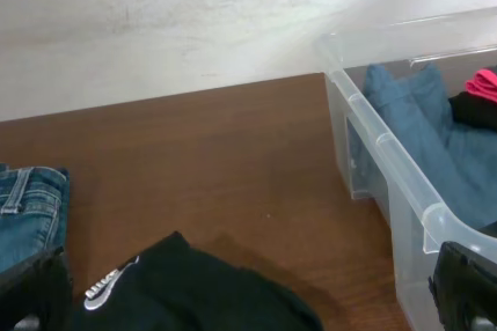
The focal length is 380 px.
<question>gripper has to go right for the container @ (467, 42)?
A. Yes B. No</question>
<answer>A.</answer>
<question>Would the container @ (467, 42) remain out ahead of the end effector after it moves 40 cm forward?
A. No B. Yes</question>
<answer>A.</answer>
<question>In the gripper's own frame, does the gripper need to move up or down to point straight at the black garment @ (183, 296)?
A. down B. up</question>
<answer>A.</answer>
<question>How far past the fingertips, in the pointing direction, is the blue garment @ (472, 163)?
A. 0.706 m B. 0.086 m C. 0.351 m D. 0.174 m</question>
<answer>D.</answer>
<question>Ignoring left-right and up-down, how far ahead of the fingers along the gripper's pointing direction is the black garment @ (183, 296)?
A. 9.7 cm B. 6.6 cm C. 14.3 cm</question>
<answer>A.</answer>
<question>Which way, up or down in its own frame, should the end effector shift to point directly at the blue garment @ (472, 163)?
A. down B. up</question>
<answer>A.</answer>
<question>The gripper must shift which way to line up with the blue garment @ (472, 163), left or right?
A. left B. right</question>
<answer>B.</answer>
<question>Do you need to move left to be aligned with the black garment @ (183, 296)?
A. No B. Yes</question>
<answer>B.</answer>
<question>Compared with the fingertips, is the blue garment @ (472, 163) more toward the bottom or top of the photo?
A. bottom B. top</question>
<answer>B.</answer>
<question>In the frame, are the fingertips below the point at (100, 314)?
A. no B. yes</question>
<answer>A.</answer>
